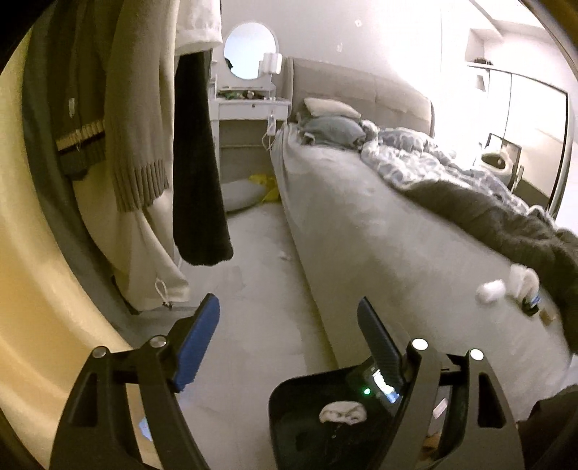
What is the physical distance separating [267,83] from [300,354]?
5.774 feet

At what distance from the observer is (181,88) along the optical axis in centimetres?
31.5

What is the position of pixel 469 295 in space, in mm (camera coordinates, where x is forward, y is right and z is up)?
(274, 310, -95)

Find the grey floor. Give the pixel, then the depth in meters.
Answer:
(260, 289), 0.833 meters

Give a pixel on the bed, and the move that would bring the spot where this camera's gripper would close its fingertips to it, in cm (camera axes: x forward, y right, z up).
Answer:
[379, 235], offset (31.2, 19.6, 4.3)

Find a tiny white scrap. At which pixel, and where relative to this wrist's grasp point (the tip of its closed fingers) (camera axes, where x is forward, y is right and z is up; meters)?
[284, 256], offset (0.878, -0.016, -0.041)

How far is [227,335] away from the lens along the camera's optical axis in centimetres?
65.5

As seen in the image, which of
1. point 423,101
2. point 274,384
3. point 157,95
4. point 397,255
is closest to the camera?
point 157,95

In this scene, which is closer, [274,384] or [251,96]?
[274,384]

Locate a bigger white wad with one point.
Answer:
(524, 280)

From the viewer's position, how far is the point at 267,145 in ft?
4.92

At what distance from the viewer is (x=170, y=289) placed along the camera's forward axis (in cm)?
39.9

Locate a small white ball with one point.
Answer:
(490, 291)

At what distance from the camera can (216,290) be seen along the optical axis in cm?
80.8

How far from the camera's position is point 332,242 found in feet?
1.97

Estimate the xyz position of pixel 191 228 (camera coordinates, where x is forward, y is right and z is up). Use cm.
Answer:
(46.2, -21.4, 2.5)

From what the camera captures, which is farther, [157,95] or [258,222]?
[258,222]

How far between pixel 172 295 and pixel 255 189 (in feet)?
3.52

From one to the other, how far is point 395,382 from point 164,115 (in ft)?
1.20

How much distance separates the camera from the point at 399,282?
13.69 inches

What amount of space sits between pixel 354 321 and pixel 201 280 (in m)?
0.63

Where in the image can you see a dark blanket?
(506, 224)

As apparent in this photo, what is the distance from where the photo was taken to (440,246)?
0.39 meters
